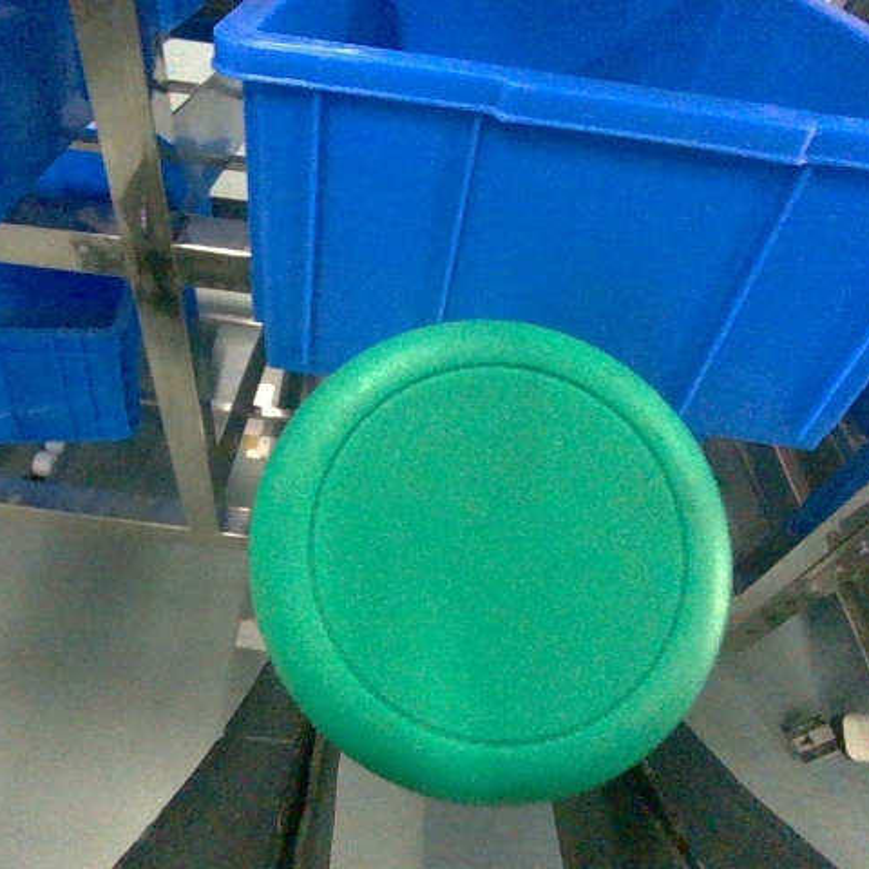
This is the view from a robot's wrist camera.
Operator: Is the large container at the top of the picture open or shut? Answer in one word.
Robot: Open
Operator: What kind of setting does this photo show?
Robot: It looks like an indoor storage or work area with metal racks on a pale grey floor.
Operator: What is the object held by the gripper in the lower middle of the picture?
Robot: A round green disc
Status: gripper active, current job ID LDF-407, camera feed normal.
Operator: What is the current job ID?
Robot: The current job ID is LDF-407.
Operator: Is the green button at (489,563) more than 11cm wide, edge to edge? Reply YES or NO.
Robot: NO
